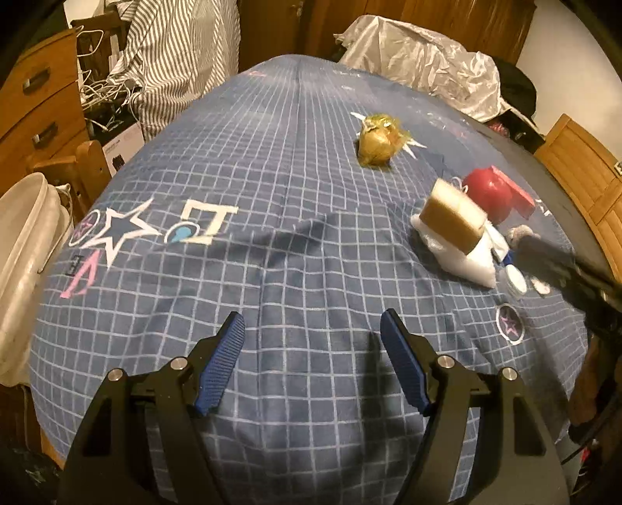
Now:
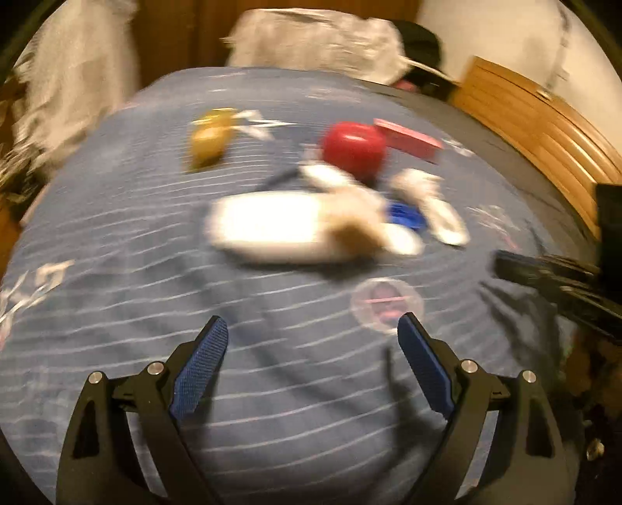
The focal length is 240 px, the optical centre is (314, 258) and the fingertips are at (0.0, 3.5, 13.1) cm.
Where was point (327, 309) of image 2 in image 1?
[483, 316]
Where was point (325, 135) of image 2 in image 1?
[471, 174]
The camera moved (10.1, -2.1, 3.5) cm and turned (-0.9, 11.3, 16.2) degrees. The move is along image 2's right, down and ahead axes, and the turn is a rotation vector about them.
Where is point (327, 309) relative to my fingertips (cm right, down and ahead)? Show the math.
Match in image 1: (483, 316)
Lens distortion: too large to triangulate
Estimated depth: about 13.8 cm
Right of the camera = (x - centre x) * depth / focal length = (327 - 314) * 13.8 / 240 = 0.7 cm
Down from the camera = (y - centre y) * depth / focal length = (309 - 258) * 13.8 / 240 = 2.9 cm
From the fingertips = (right, down, depth) - fingertips = (0.7, 2.9, 13.8) - (0.0, 3.5, 13.1) = (0.7, -0.6, 0.7) cm
Between the fingers? maybe
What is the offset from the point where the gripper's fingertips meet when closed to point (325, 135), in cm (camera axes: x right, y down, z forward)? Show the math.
Match in image 1: (471, 174)
Lens distortion: too large to triangulate
Estimated depth: about 23.0 cm
Right of the camera: about 1.2 cm
Down from the camera: about -13.1 cm
From the fingertips = (right, down, depth) - fingertips = (1.2, -13.1, 23.0) - (0.0, 3.5, 13.1) = (1.2, -16.6, 9.9) cm
Between the fingers? no
